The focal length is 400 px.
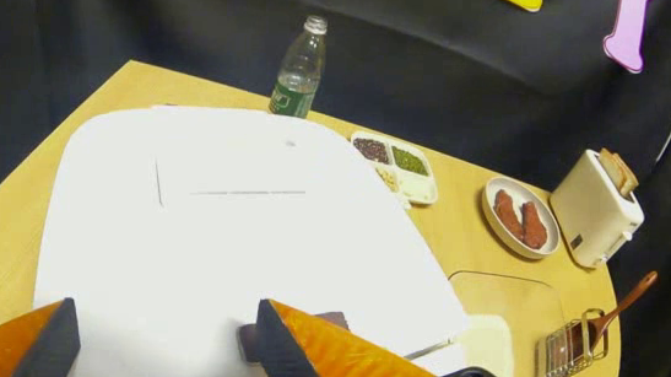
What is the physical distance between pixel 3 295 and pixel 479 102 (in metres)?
0.857

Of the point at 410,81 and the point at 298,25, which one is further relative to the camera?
the point at 410,81

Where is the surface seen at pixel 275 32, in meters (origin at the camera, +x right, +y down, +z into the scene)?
(-0.092, -0.311, 0.639)

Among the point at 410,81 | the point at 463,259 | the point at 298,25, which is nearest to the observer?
the point at 463,259

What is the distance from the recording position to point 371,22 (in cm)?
66.0

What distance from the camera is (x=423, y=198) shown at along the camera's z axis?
1.839 ft

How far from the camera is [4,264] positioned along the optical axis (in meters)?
0.246

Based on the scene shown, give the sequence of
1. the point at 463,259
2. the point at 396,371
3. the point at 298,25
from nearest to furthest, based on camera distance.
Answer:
1. the point at 396,371
2. the point at 463,259
3. the point at 298,25

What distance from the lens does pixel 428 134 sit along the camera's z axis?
826 millimetres

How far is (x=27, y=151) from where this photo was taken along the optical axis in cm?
66.7

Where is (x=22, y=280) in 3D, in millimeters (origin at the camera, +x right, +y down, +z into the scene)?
(-254, 102, 247)

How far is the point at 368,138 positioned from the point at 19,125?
0.704 metres

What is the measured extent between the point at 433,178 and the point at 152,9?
573 millimetres

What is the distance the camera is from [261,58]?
66.7cm

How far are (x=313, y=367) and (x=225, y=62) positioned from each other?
66.2 centimetres

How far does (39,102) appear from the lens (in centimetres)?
64.1

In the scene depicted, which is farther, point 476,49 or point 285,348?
point 476,49

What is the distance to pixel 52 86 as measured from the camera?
629mm

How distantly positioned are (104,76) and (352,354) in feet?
2.446

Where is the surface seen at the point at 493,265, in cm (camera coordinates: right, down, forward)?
(23.8, 12.6, 52.6)

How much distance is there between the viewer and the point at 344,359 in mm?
120

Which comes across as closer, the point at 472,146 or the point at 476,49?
the point at 476,49

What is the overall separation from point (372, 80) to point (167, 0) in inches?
16.41
